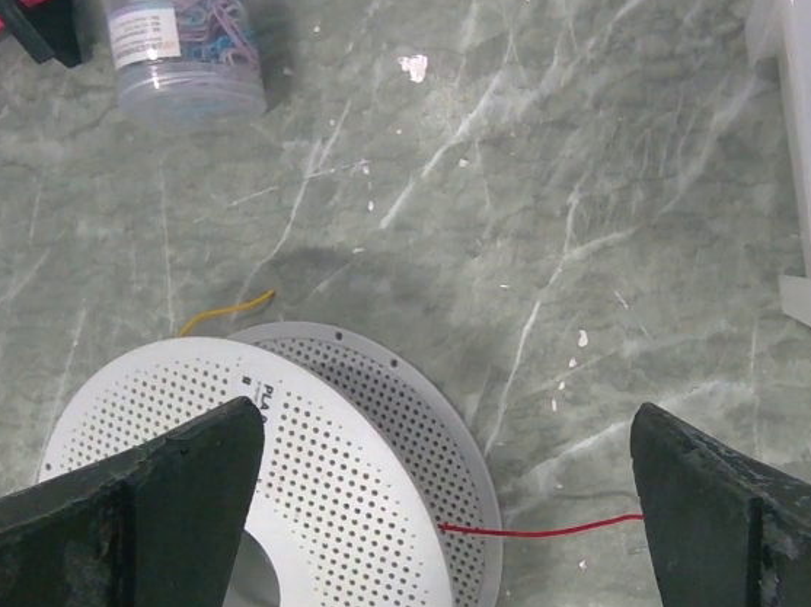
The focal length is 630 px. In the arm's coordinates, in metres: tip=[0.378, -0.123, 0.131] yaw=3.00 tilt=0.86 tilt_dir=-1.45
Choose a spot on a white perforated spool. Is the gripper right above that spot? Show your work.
White perforated spool: at (341, 526)
Where the gripper would land: (539, 360)
Gap right in the picture: about -0.060 m
Gap up in the picture: about -0.057 m
Picture right, in the arm's axes = (cos(yaw), sin(yaw)) = (cos(3.00), sin(3.00)) = (-0.990, 0.141)
Picture up, in the arm's axes = (-sin(yaw), cos(yaw)) = (-0.141, -0.990)
Move = gap right * picture right + gap up * picture up = -0.060 * (-0.990, 0.141) + (-0.057) * (-0.141, -0.990) = (0.067, 0.048) m
Goal = tip + move = (0.378, -0.123) + (0.067, 0.048) = (0.445, -0.075) m
Length of the move = sqrt(0.067^2 + 0.048^2) = 0.082 m
Lined up (within 0.02 m)? 0.082 >= 0.02, so no
